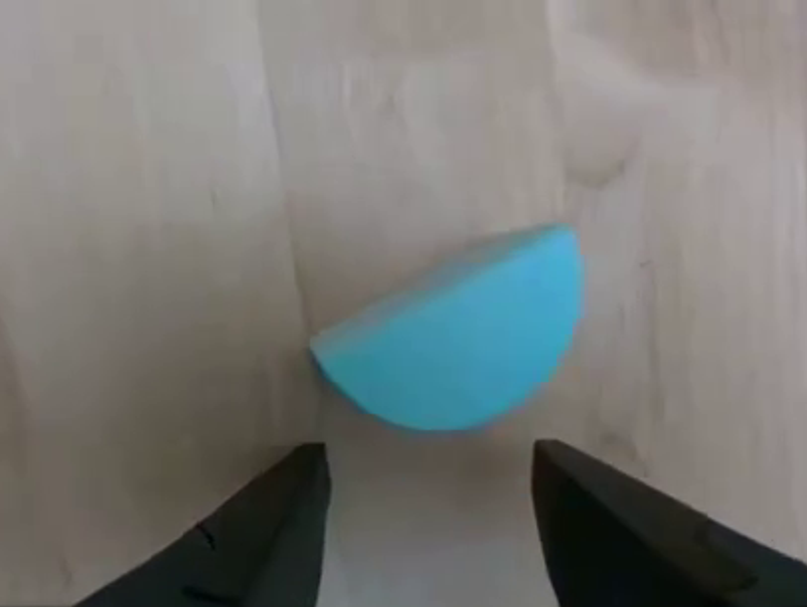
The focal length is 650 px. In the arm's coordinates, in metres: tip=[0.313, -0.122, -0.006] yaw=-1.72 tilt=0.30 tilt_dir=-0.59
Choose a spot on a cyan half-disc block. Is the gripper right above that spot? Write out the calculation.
Cyan half-disc block: pixel (456, 331)
Where the gripper would land: (416, 466)
Offset right in the picture ≈ 0.002 m
Offset up in the picture ≈ 0.025 m
Picture right, in the arm's axes = (cos(yaw), sin(yaw)) = (cos(-1.72), sin(-1.72)) = (-0.149, -0.989)
Picture up, in the arm's axes = (-sin(yaw), cos(yaw)) = (0.989, -0.149)
Move = offset right * picture right + offset up * picture up = 0.002 * (-0.149, -0.989) + 0.025 * (0.989, -0.149) = (0.024, -0.006) m
Target = tip + move = (0.313, -0.122) + (0.024, -0.006) = (0.337, -0.128) m
Length of the move = sqrt(0.024^2 + (-0.006)^2) = 0.025 m
Lined up (within 0.02 m)? 0.025 >= 0.02, so no
